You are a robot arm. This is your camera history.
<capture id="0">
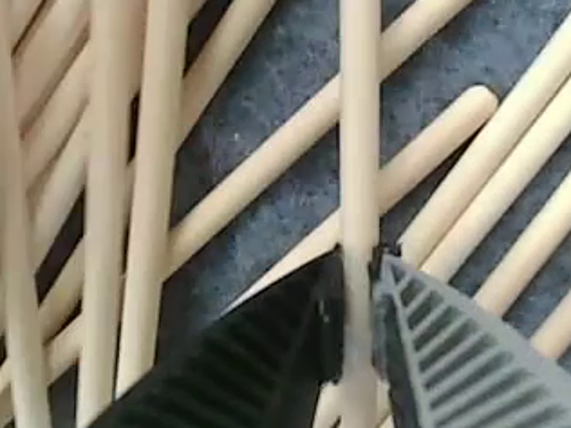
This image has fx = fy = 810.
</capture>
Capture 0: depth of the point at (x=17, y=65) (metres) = 0.14
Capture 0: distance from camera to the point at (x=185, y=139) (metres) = 0.14
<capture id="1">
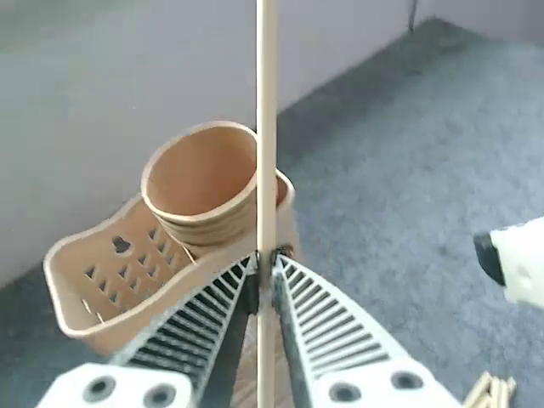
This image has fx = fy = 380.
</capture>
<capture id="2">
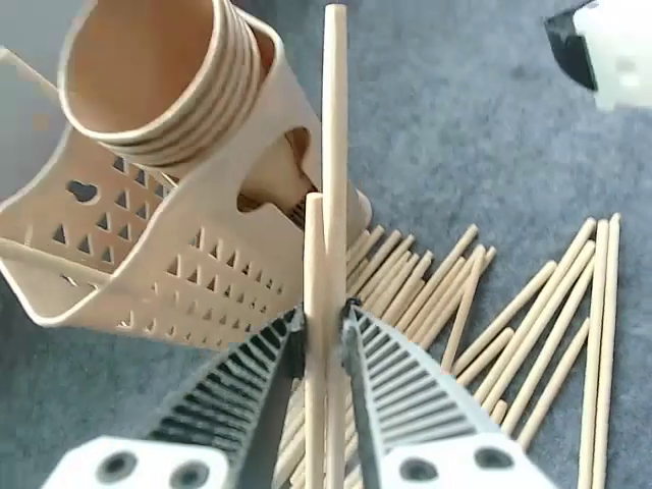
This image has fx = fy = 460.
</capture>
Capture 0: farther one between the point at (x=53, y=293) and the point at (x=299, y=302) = point at (x=53, y=293)
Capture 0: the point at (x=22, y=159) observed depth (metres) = 0.14
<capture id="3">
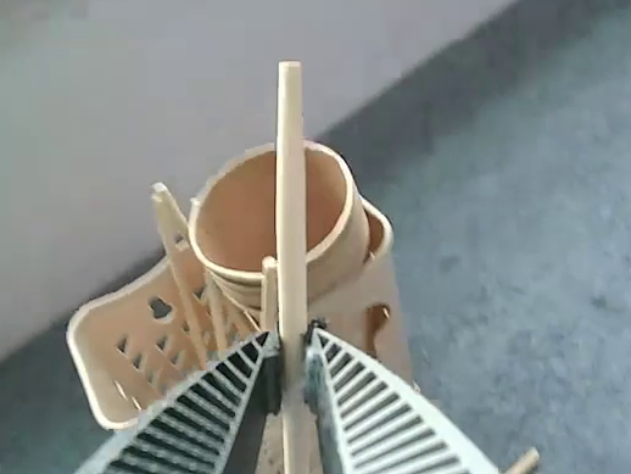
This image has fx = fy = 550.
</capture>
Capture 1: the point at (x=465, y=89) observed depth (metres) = 0.52
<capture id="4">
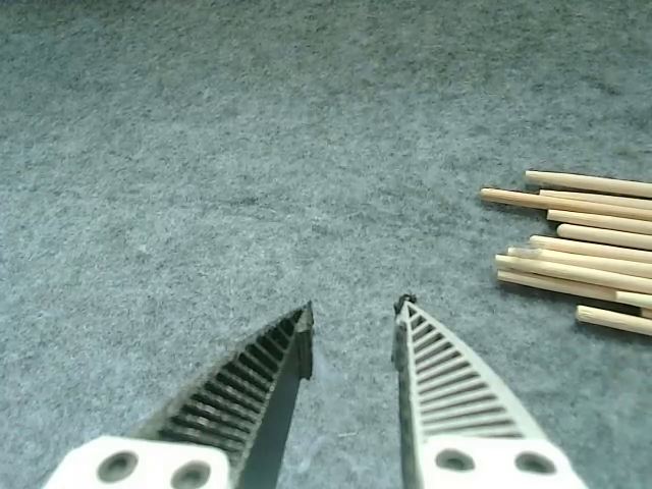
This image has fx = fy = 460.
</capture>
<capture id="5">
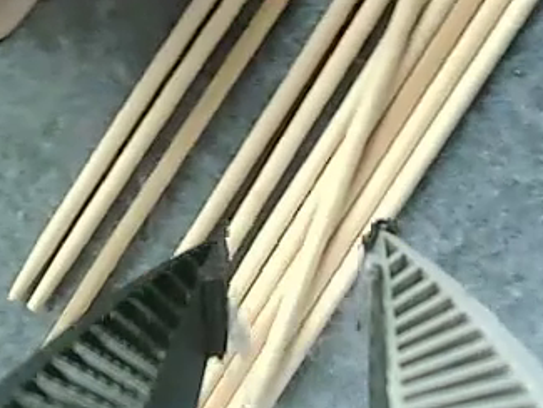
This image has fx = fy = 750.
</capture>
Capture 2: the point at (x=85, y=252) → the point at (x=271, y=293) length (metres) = 0.11
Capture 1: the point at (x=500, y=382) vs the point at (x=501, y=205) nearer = point at (x=500, y=382)
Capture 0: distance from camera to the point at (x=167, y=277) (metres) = 0.15
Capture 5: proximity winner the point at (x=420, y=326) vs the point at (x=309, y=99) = point at (x=420, y=326)
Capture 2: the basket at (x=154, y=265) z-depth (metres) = 0.20
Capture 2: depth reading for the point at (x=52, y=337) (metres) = 0.38
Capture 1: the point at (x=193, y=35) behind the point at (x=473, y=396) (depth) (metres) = 0.16
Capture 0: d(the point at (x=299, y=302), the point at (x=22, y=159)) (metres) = 0.05
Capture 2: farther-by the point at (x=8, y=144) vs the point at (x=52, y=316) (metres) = 0.20
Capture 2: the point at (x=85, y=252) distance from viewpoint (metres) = 0.26
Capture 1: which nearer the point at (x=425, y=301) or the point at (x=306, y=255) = point at (x=425, y=301)
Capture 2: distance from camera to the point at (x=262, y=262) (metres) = 0.26
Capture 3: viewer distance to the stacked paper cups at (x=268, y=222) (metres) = 0.28
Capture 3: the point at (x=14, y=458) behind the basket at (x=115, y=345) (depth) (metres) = 0.12
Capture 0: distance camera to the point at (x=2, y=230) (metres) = 0.15
